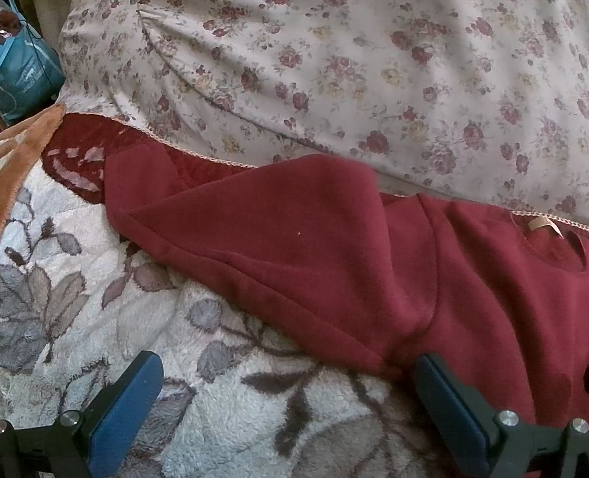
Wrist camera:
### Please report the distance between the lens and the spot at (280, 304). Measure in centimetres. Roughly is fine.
16 centimetres from the camera.

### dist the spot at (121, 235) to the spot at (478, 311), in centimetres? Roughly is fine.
Around 32 centimetres.

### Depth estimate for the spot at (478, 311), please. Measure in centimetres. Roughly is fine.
It's 13 centimetres away.

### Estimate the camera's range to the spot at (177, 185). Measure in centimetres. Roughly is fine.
33 centimetres from the camera.

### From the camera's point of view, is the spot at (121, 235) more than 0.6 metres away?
No

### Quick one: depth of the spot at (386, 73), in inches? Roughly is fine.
I'd say 11 inches.

